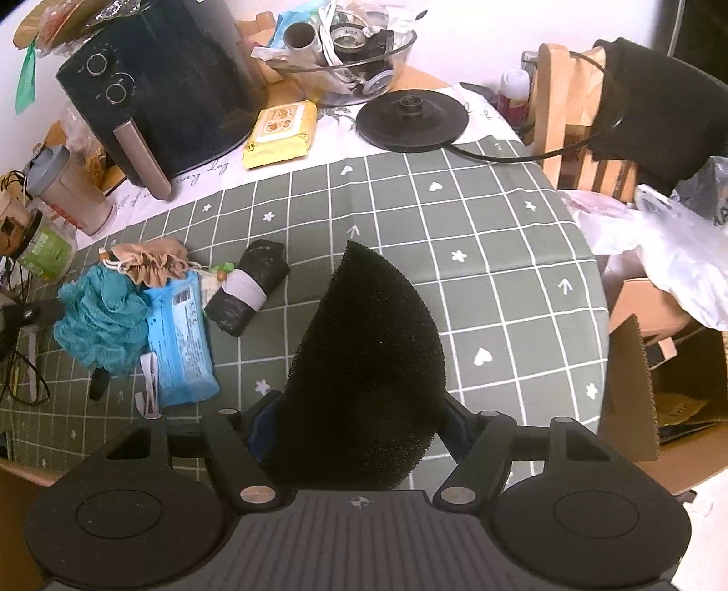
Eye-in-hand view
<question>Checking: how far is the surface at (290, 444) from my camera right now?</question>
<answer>109 mm.</answer>
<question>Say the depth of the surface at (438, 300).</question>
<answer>298 mm.</answer>
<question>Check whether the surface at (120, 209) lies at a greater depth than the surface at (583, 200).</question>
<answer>Yes.</answer>
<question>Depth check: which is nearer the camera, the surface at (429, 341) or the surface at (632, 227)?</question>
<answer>The surface at (429, 341).</answer>
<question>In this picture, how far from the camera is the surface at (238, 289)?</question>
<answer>299 mm.</answer>
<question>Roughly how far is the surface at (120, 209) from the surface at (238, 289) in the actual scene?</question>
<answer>389 mm.</answer>
